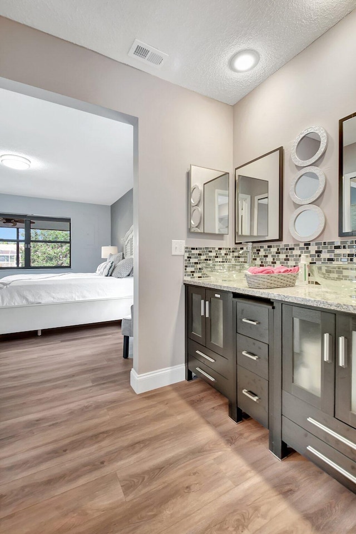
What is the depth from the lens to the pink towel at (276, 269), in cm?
147.1
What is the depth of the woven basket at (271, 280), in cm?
142.9
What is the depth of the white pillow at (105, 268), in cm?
433.2
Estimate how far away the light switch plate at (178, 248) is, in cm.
204.1
